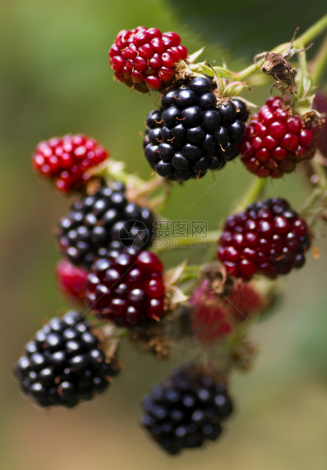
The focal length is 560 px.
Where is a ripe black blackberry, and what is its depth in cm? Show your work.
Position in the image: (64, 363)
Opposite edges: (21, 386), (99, 346)
Apparent size = √((99 - 21)² + (386 - 346)²) = 88 px
Real size ≈ 2.0 cm
Distance from the camera = focal length · real size / apparent size = 560 · 2.0 / 88 = 12.7 cm
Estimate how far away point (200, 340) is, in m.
0.13
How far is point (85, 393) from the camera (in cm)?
12.7
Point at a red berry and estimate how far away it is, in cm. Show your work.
Position in the image: (264, 240)
Opposite edges: (218, 256), (306, 225)
Apparent size = √((306 - 218)² + (256 - 225)²) = 93 px
Real size ≈ 1.9 cm
Distance from the camera = focal length · real size / apparent size = 560 · 1.9 / 93 = 11.4 cm
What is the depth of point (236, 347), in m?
0.14
